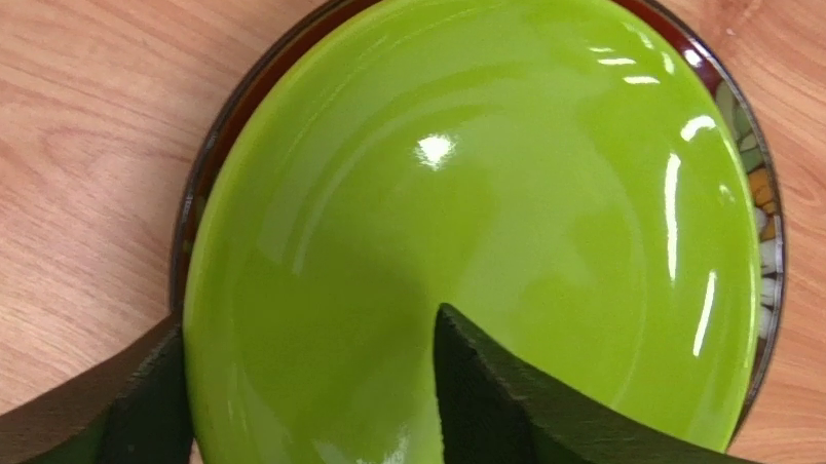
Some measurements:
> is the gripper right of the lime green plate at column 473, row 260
No
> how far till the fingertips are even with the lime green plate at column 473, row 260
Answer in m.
0.011 m
